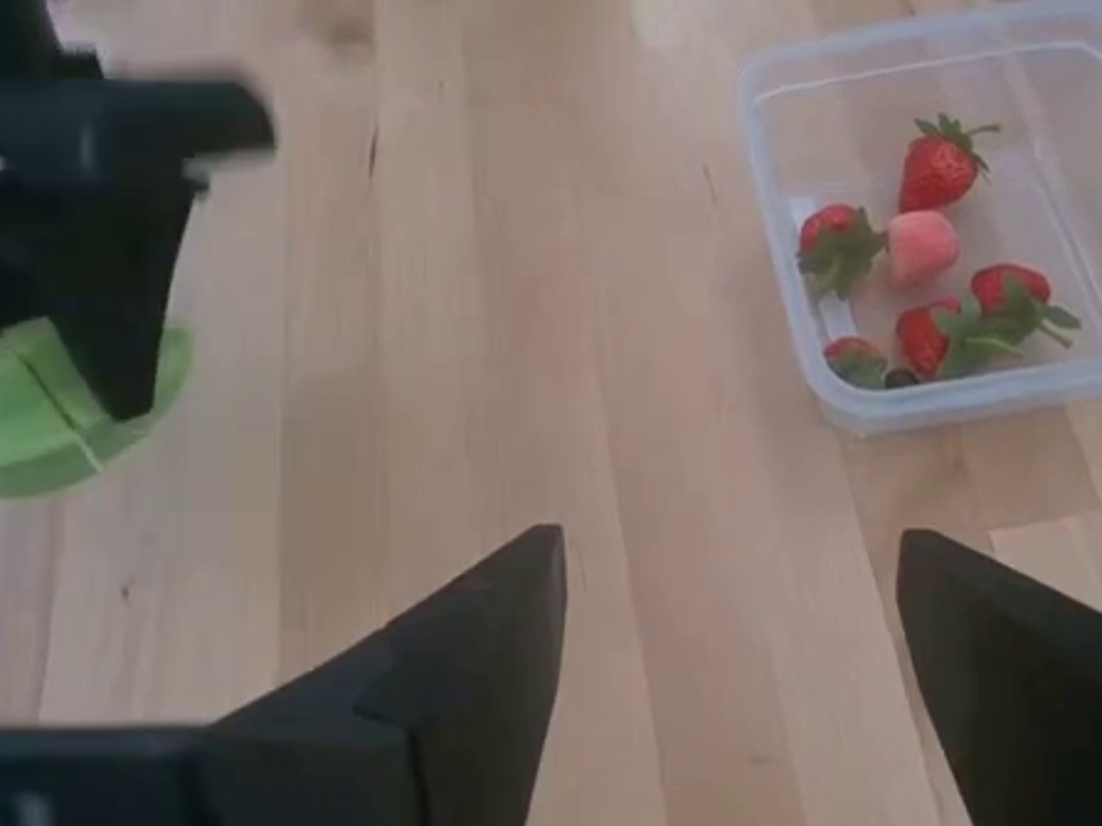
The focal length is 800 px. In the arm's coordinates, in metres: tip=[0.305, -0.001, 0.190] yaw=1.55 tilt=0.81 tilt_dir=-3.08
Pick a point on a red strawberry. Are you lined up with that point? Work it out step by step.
Red strawberry: pixel (1004, 274)
Going straight down, the gripper lands at: (742, 734)
Gap right in the picture ≈ 0.110 m
Gap up in the picture ≈ 0.167 m
Picture right, in the arm's axes = (cos(yaw), sin(yaw)) = (cos(1.55), sin(1.55)) = (0.021, 1.000)
Picture up, in the arm's axes = (-sin(yaw), cos(yaw)) = (-1.000, 0.021)
Move = gap right × picture right + gap up × picture up = 0.110 × (0.021, 1.000) + 0.167 × (-1.000, 0.021) = (-0.165, 0.114) m
Target = tip + move = (0.305, -0.001) + (-0.165, 0.114) = (0.140, 0.113) m
Distance to move = √((-0.165)² + 0.114²) = 0.201 m
Lined up (within 0.02 m)? 0.201 ≥ 0.02, so no
